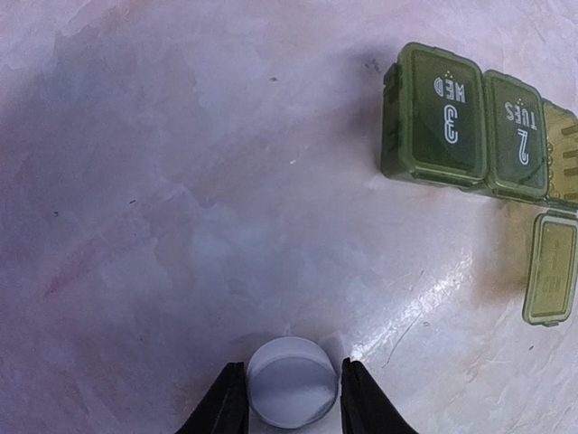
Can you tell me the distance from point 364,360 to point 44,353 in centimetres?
12.3

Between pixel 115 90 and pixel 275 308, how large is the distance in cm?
9.4

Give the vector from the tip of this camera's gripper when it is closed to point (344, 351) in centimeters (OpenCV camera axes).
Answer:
(1.7, -0.6, 0.7)

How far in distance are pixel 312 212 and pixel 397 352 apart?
2.30 inches

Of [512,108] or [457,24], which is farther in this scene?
[457,24]

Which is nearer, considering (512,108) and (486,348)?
(512,108)

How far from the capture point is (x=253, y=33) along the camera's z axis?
0.100 m

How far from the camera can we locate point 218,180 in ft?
0.323

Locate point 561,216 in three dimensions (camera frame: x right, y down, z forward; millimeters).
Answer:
(101, 0, 89)

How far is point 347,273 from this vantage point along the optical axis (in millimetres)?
101

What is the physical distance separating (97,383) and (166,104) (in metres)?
0.105

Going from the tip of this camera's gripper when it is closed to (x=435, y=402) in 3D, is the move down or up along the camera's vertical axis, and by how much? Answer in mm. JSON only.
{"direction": "down", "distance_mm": 23}

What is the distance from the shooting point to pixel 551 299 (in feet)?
0.288

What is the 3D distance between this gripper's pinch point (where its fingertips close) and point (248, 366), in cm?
1.5

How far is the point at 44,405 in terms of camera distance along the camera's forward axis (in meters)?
0.091

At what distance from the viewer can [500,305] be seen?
10.6 cm

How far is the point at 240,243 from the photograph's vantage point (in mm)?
99

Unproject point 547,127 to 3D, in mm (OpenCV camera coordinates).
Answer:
(97, -34, 89)

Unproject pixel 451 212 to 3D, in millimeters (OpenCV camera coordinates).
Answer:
(57, -2, 104)

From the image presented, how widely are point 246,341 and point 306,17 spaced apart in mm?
115

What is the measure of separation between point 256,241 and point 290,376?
0.140 feet

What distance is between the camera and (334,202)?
101 mm

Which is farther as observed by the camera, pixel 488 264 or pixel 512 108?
pixel 488 264

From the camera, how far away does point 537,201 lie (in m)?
0.086

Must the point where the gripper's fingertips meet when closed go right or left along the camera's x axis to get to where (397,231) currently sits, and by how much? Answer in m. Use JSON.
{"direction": "right", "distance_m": 0.035}
